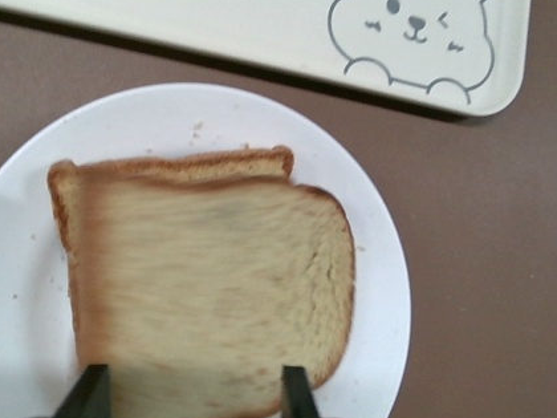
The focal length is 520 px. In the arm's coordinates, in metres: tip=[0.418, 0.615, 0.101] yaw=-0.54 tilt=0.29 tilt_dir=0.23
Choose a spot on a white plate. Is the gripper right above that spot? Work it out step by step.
White plate: pixel (5, 311)
Going straight down, the gripper lands at: (198, 393)
Error right in the image ≈ -0.076 m
Error up in the image ≈ 0.018 m
Image right, in the arm's axes = (cos(yaw), sin(yaw)) = (cos(-0.54), sin(-0.54)) = (0.858, -0.514)
Image up, in the arm's axes = (-sin(yaw), cos(yaw)) = (0.514, 0.858)
Move = error right · image right + error up · image up = -0.076 · (0.858, -0.514) + 0.018 · (0.514, 0.858) = (-0.056, 0.055) m
Target = tip + move = (0.418, 0.615) + (-0.056, 0.055) = (0.362, 0.670) m
Length of the move = √((-0.056)² + 0.055²) = 0.078 m
Lined up (within 0.02 m)? 0.078 ≥ 0.02, so no
